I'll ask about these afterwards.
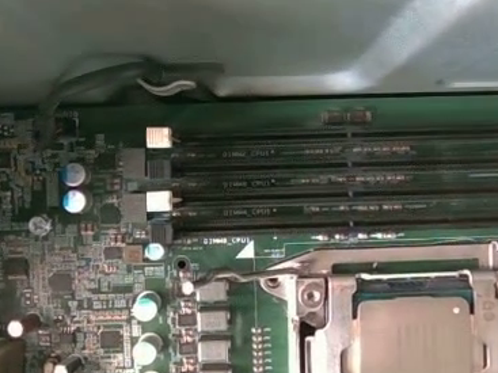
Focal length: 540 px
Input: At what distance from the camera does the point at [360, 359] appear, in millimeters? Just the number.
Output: 182
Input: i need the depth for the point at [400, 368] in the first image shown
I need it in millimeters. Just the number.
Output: 182
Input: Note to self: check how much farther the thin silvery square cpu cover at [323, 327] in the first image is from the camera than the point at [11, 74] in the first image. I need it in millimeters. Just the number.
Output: 34
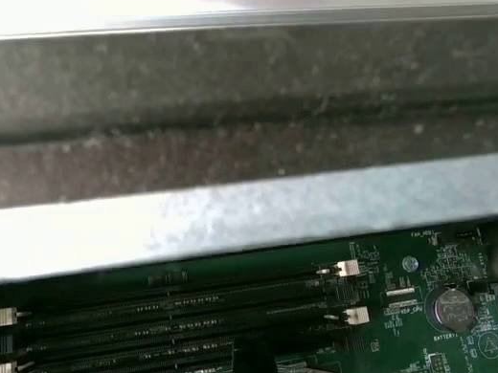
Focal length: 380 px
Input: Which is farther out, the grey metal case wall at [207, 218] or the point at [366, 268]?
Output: point at [366, 268]
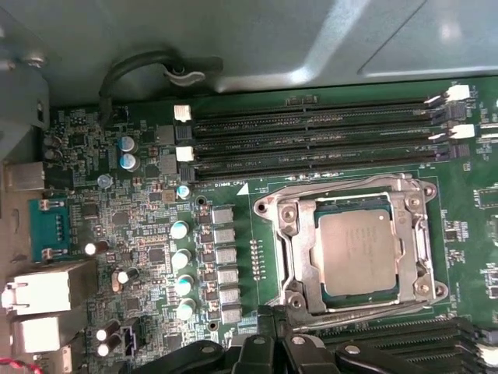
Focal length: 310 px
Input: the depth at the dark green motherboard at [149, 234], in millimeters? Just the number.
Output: 163
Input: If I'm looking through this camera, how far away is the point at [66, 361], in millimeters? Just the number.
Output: 144
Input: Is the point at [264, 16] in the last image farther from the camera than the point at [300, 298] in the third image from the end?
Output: No
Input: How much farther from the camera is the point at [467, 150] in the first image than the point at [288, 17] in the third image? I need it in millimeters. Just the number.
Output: 74
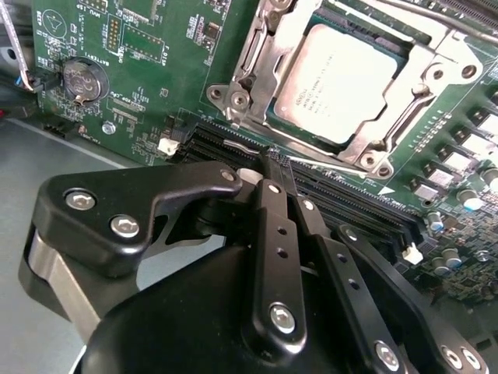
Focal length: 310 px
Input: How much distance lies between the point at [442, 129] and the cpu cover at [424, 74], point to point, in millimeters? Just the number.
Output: 31
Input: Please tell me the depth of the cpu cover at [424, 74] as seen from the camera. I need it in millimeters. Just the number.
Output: 124
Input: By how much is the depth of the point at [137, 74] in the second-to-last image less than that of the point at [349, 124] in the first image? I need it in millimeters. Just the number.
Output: 49
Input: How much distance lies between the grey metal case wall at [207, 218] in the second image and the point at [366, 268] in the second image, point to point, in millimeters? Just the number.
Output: 175
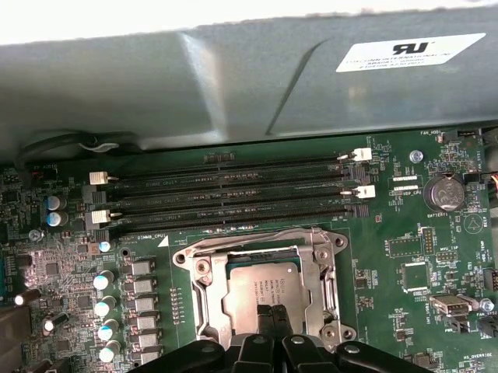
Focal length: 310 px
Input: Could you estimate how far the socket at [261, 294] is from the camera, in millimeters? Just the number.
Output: 174
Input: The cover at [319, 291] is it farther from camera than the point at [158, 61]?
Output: Yes
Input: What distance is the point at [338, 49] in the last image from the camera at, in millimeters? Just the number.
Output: 70
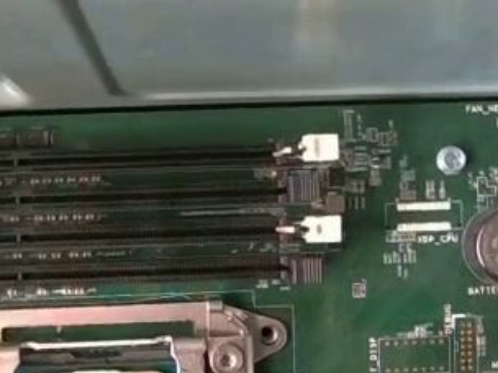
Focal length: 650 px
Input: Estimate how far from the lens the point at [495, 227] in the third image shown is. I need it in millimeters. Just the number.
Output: 174
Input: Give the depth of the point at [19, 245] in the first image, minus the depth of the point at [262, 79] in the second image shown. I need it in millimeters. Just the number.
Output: 159
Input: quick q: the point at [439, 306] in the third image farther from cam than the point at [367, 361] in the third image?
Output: Yes
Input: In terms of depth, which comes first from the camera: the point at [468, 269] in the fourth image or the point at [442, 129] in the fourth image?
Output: point at [442, 129] in the fourth image
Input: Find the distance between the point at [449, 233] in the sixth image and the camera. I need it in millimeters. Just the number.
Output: 186
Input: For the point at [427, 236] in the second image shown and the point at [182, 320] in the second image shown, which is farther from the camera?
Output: point at [427, 236] in the second image shown
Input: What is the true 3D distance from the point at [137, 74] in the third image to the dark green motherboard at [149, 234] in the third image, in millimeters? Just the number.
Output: 80
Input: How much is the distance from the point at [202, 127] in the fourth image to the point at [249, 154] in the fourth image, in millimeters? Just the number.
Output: 29
